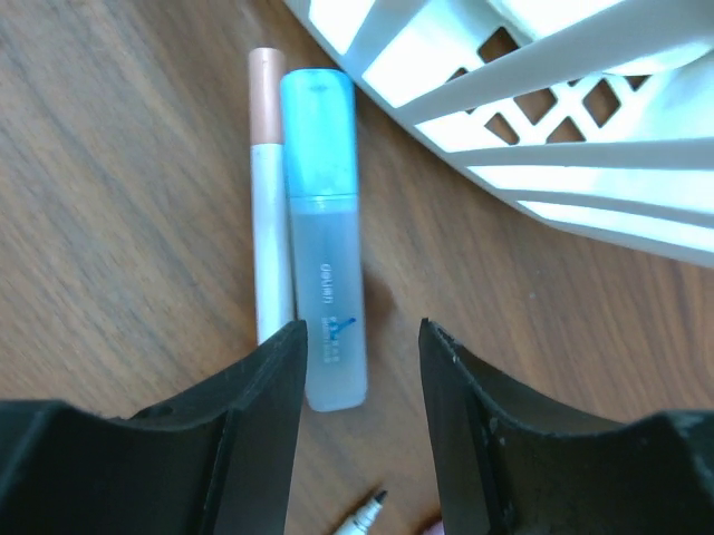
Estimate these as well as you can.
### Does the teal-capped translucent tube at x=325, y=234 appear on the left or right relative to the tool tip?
Left, I think.

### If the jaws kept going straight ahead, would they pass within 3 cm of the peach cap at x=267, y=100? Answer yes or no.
no

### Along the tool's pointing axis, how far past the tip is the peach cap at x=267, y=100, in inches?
2.0 in ahead.

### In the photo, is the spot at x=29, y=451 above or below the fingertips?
The spot at x=29, y=451 appears below the fingertips in the photo.

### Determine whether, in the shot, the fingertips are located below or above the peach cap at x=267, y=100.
In the shot, the fingertips are below the peach cap at x=267, y=100.

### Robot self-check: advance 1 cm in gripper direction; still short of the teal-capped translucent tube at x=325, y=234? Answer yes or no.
yes

